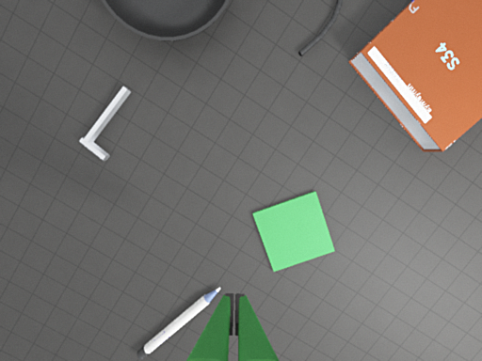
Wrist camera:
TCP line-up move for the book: 0.187 m to the right, 0.192 m up
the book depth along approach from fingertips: 0.061 m
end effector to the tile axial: 0.090 m
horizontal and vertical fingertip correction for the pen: 0.071 m to the left, 0.091 m down
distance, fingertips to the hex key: 0.217 m
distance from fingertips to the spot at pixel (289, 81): 0.216 m
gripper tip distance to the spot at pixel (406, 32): 0.284 m
